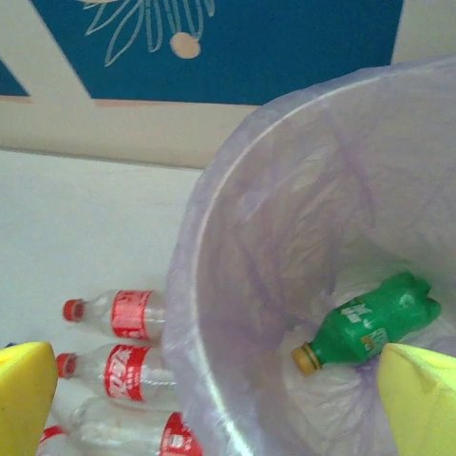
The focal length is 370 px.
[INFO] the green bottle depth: 37.3 centimetres
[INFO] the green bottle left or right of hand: right
